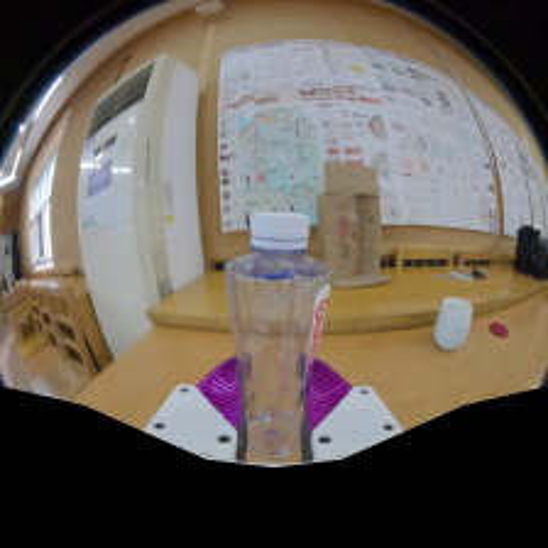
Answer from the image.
Prompt: Depth of the brown cardboard box at (353, 226) from the viewer? Write numbers in words.
Response: sixty-seven centimetres

Prompt: Does the camera see the wall at (343, 118) from a shorter distance than the tall white air conditioner at (130, 196)?
Response: no

Prompt: how far is it the spot at pixel (106, 233) to the spot at pixel (152, 125)
Write numbers in words.
Response: forty-four centimetres

Prompt: Give me the depth of the tan wooden table at (429, 373). Write numbers in words.
Response: twenty-eight centimetres

Prompt: What distance separates the spot at pixel (118, 375) from the camera? Write numbers in words.
Response: thirty-two centimetres

Prompt: Give the depth of the spot at pixel (155, 292) relative to the camera. Write numbers in words.
Response: sixty-four centimetres

Prompt: What depth would a depth sensor at the camera report for the spot at pixel (152, 125)? Write numbers in words.
Response: fifty-two centimetres

